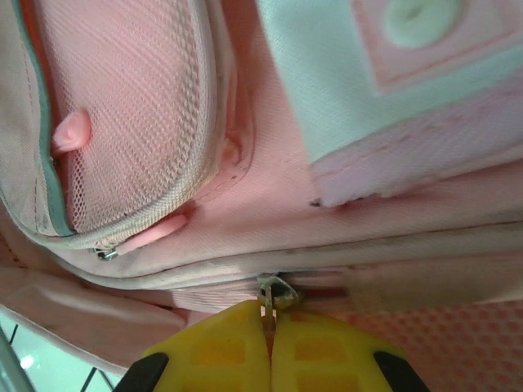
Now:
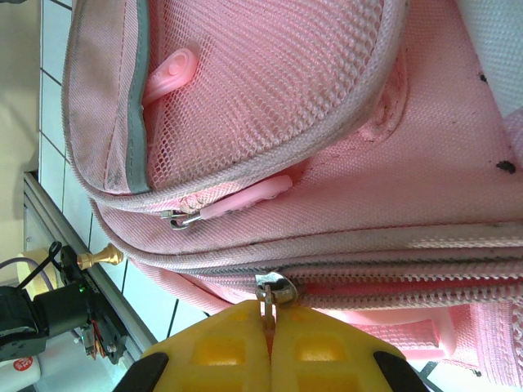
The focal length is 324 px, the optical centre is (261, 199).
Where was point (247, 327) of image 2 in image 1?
on the gripper
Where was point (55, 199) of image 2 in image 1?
out of view
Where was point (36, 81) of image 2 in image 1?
out of view
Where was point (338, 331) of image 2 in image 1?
on the gripper
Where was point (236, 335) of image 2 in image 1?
on the gripper
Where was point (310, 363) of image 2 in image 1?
on the gripper
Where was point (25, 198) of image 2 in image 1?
out of view
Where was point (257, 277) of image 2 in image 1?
moved
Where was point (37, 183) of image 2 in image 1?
out of view
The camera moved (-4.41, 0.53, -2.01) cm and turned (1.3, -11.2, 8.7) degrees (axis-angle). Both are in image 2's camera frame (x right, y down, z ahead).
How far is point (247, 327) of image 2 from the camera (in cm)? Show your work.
Same point in image 1: it moves with the camera, so can't triangulate
Depth by eye ≈ 7.4 cm
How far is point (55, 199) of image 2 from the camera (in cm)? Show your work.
Same point in image 1: out of view, so can't triangulate
Depth by eye ≈ 53.1 cm
